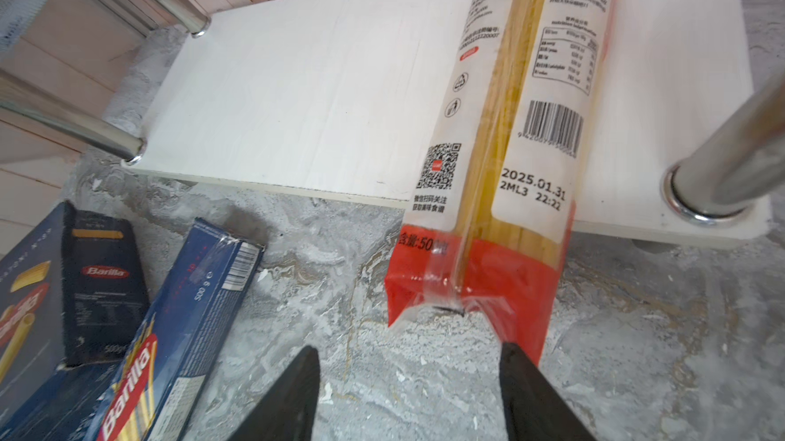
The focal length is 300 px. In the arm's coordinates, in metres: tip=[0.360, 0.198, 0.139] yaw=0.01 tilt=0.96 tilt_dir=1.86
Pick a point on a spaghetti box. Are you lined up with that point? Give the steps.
Spaghetti box: pixel (137, 426)
Where the gripper would land if lowered straight down: (470, 349)
Error right in the picture ≈ -0.248 m
Error up in the picture ≈ -0.049 m
Picture right, in the arm's axes = (cos(yaw), sin(yaw)) = (cos(0.01), sin(0.01)) = (1.000, 0.010)
Picture up, in the arm's axes = (-sin(yaw), cos(yaw)) = (-0.010, 1.000)
Move = error right × picture right + error up × picture up = -0.248 × (1.000, 0.010) + (-0.049) × (-0.010, 1.000) = (-0.248, -0.051) m
New position = tip + move = (0.360, 0.198) + (-0.248, -0.051) = (0.112, 0.147) m
Length of the move = √((-0.248)² + (-0.051)²) = 0.253 m
Lined up (within 0.02 m)? 0.253 ≥ 0.02, so no
